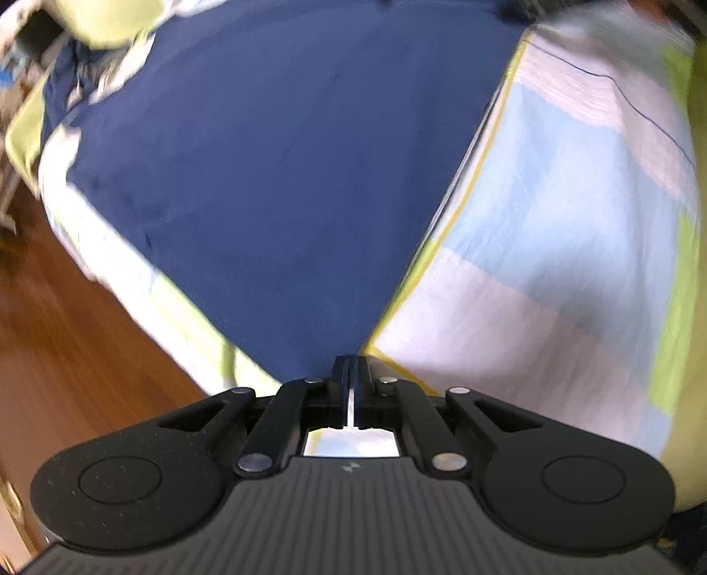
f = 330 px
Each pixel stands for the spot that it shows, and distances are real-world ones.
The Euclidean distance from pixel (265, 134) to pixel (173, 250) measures 10.0 centimetres.
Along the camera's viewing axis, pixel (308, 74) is 20.5 centimetres out.
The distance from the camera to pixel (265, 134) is 20.0 centimetres.
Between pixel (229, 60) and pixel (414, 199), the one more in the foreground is pixel (414, 199).
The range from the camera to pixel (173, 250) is 19.6 centimetres.
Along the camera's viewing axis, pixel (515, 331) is 14.5 centimetres out.
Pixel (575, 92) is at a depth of 15.9 centimetres.
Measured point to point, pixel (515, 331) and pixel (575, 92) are 17.7 centimetres apart.
